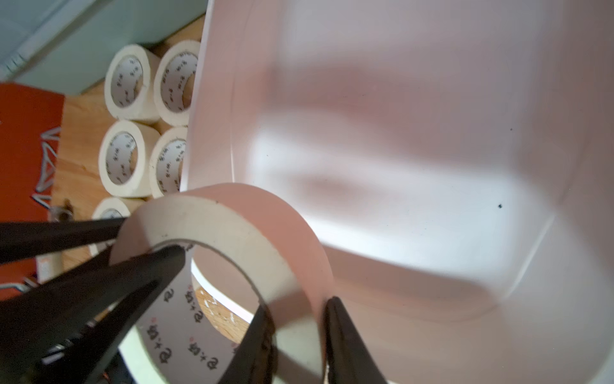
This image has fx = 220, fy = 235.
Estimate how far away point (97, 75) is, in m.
0.42
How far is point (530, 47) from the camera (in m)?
0.19
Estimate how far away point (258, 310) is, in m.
0.08
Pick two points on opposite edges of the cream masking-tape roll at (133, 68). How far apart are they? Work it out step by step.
Actual size ≈ 12.0 cm
Edge pixels: (131, 120), (132, 44)
Apparent size = √((132 − 131)² + (120 − 44)²) = 76 px
